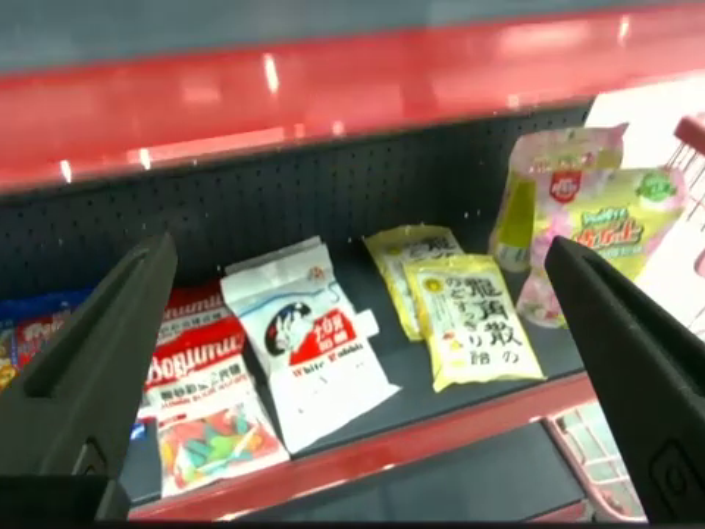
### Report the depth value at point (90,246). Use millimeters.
Approximately 569 mm

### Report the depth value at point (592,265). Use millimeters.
Approximately 119 mm

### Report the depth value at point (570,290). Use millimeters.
Approximately 122 mm

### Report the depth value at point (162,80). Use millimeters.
Approximately 187 mm

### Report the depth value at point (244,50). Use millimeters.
Approximately 194 mm

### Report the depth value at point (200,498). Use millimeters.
Approximately 464 mm

